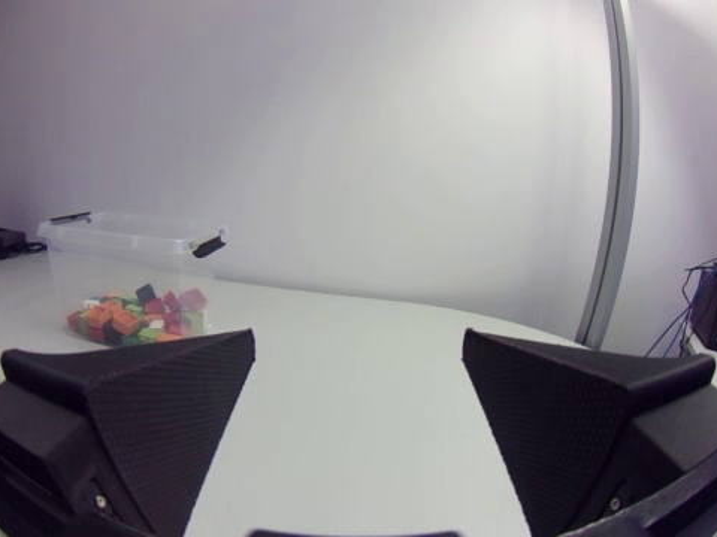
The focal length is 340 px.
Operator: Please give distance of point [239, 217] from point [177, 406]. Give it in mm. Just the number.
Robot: 766
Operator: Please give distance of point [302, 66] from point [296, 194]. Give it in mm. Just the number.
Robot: 313
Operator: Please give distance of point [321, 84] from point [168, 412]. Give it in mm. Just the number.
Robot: 788
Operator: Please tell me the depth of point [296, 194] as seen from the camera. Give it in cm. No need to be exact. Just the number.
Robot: 77
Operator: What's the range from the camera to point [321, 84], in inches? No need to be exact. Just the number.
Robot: 28
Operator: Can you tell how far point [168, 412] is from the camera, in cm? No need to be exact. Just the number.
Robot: 6
